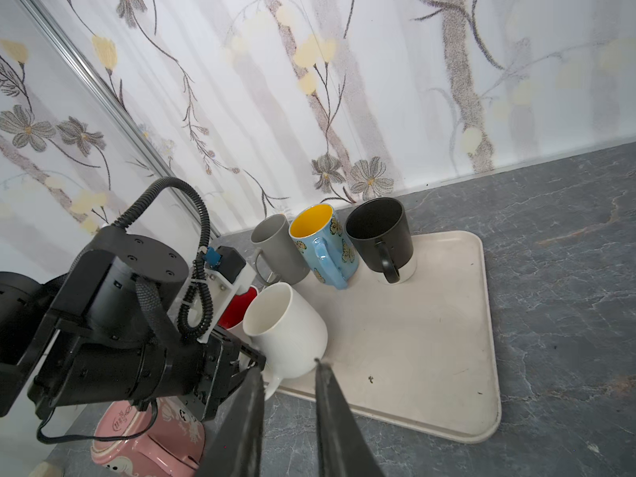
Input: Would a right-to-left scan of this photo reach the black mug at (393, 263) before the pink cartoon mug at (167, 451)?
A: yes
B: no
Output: A
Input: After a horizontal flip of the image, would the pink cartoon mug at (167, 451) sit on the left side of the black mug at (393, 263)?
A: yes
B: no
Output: B
